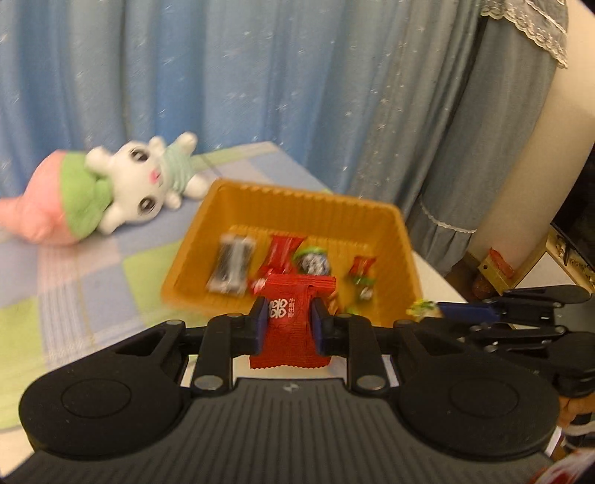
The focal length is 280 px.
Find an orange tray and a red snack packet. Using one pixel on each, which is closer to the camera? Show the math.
Orange tray: at (350, 227), depth: about 40.6 cm
Red snack packet: at (290, 293), depth: about 15.3 cm
Depths: 15.3 < 40.6
Closer: red snack packet
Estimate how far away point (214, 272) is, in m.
0.33
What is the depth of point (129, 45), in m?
0.37
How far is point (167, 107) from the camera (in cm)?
55.9
